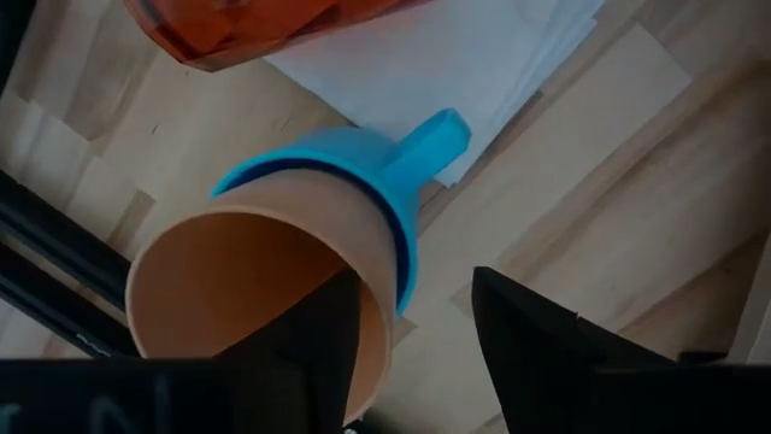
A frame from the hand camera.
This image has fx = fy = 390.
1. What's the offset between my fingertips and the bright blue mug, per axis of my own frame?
The fingertips will meet the bright blue mug after a gripper-frame move of 1.0 centimeters left, 2.3 centimeters up and 5.0 centimeters forward.
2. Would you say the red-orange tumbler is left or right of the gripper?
Relative to the gripper, the red-orange tumbler is on the left.
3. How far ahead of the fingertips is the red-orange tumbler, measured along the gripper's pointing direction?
Ignoring sideways offset, the red-orange tumbler is ahead of the fingertips along the gripper's axis by 7.4 centimeters.
